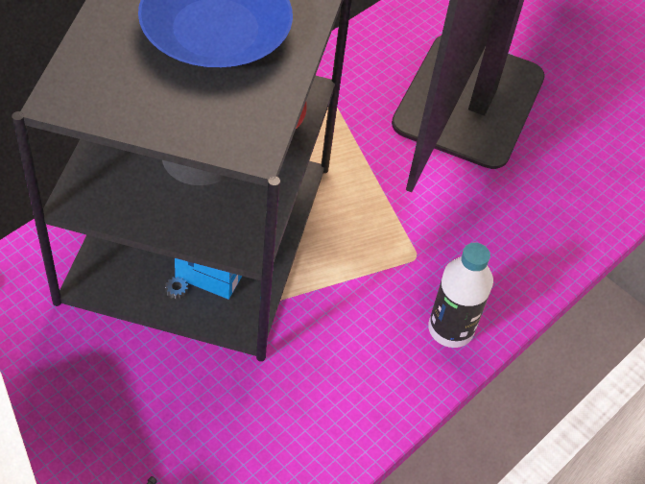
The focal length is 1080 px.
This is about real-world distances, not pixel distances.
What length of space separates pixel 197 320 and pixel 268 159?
32.6cm

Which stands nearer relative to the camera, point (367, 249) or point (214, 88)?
point (214, 88)

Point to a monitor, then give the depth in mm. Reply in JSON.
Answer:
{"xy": [482, 104], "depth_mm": 1506}

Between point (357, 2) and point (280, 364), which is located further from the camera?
point (357, 2)

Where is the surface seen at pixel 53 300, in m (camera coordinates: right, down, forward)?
(-0.320, 0.069, 1.282)

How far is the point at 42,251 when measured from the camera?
120.1 centimetres

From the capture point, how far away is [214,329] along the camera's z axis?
127.8 cm

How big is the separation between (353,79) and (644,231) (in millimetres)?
455

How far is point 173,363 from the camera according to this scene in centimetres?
126.0

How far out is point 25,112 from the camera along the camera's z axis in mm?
1033

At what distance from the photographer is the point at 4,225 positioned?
6.130ft

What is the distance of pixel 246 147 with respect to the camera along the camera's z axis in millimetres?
1030

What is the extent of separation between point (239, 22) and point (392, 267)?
0.395m

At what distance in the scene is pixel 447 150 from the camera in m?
1.480

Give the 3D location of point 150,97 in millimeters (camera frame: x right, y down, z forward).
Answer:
(-169, -142, 1058)

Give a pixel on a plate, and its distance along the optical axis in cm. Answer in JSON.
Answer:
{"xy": [216, 29], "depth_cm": 111.6}

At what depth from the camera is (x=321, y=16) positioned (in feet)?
3.759

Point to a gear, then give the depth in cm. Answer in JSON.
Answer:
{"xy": [177, 283], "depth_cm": 130.6}

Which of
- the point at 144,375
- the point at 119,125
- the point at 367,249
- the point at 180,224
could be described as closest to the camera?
the point at 119,125

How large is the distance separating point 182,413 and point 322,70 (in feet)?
1.893
